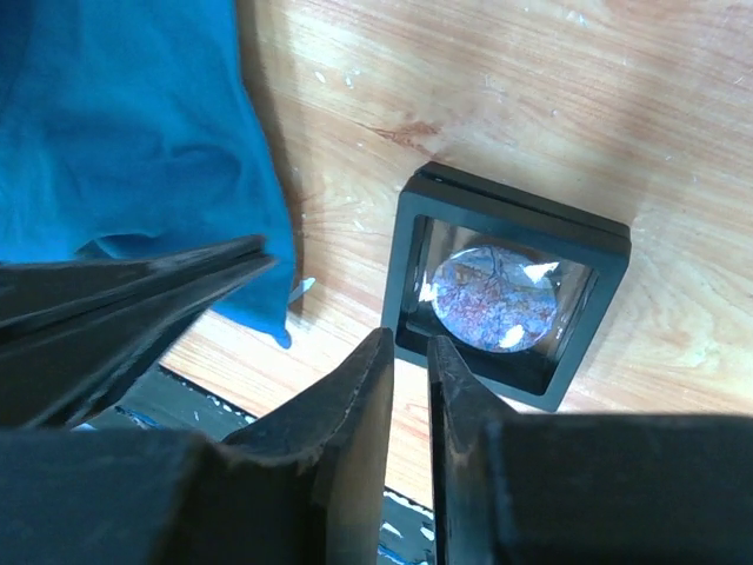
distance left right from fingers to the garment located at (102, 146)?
Left by 12.6 cm
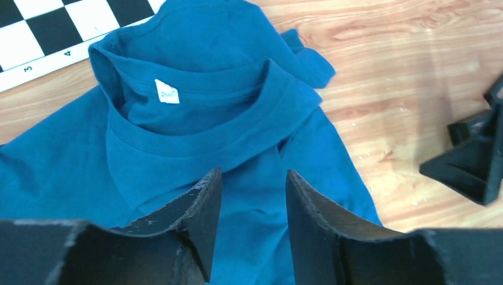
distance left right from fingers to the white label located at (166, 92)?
Left by 6.7 cm
